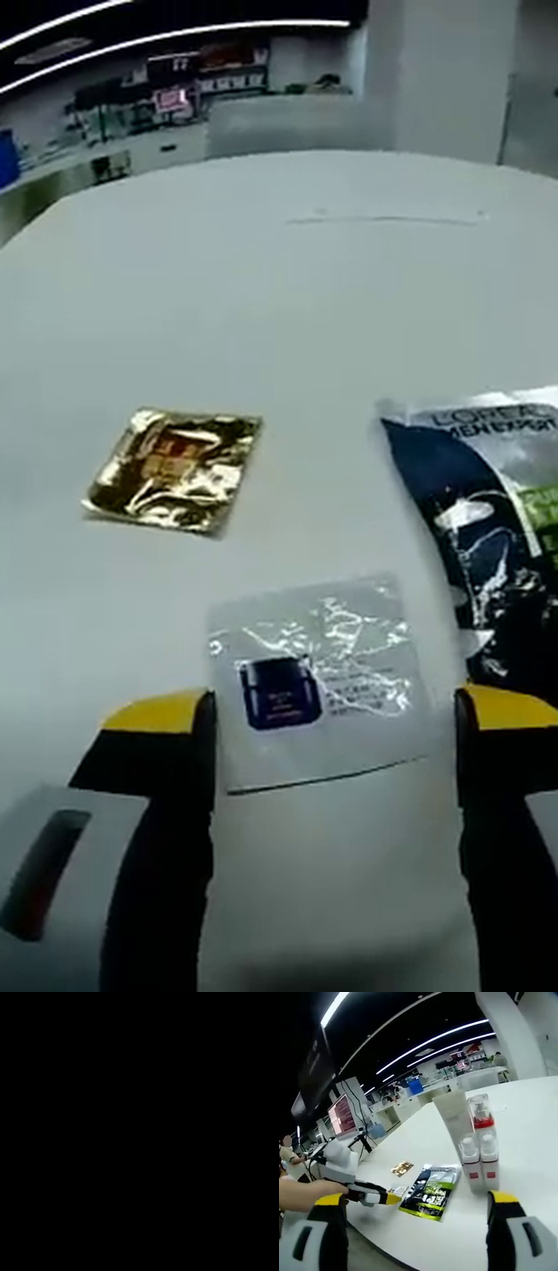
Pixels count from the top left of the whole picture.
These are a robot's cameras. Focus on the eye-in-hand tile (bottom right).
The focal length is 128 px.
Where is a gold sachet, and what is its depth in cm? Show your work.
Location: (401, 1167)
Endpoints: (394, 1174), (410, 1162)
Apparent size = sqrt((410 - 394)**2 + (1174 - 1162)**2) = 20 px
Actual size ~ 6.7 cm
Distance = focal length * actual size / apparent size = 128 * 6.7 / 20 = 42.9 cm
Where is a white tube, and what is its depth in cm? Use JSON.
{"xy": [453, 1123], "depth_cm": 22.5}
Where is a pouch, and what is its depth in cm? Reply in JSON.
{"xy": [432, 1190], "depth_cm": 27.4}
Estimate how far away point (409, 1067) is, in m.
5.316
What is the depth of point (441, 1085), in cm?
256.2
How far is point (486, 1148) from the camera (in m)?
0.167
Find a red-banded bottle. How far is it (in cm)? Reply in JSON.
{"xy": [480, 1114], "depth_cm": 19.1}
